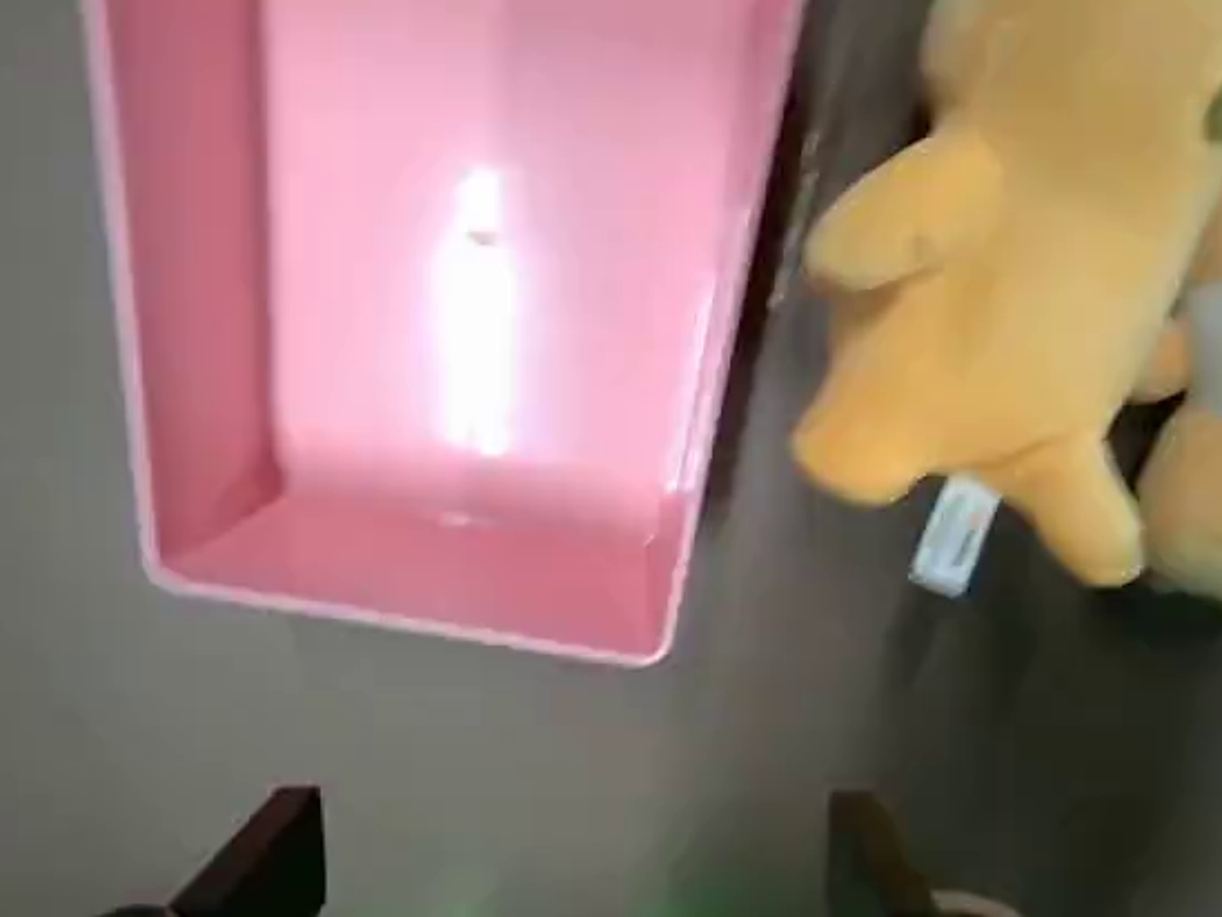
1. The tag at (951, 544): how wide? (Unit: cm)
Roughly 2.3cm.
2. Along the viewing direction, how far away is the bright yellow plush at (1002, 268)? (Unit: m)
About 0.307m from the camera.
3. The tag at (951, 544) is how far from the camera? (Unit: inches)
13.4in.
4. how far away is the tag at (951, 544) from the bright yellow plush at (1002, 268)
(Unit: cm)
10.5cm
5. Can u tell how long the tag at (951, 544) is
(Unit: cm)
Maybe 4.7cm.
